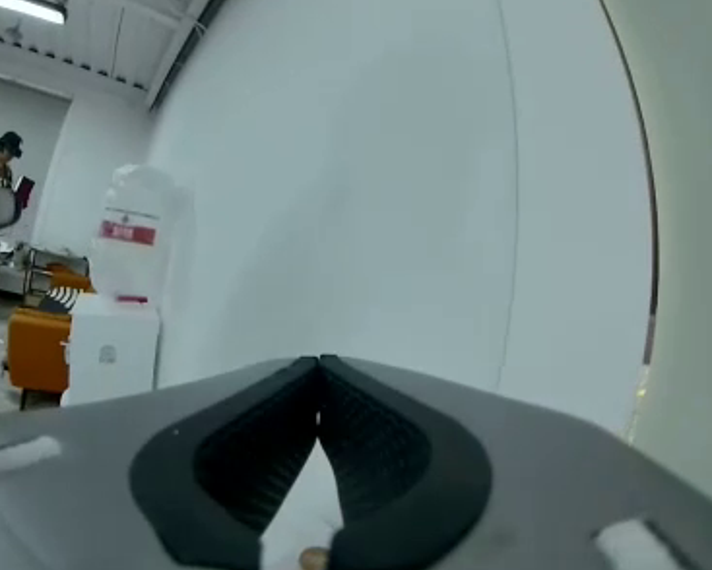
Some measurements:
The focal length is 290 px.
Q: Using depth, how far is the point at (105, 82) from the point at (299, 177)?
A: Approx. 171.1 inches
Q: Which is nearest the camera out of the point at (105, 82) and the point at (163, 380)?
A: The point at (163, 380)
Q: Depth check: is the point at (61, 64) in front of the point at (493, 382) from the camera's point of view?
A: No
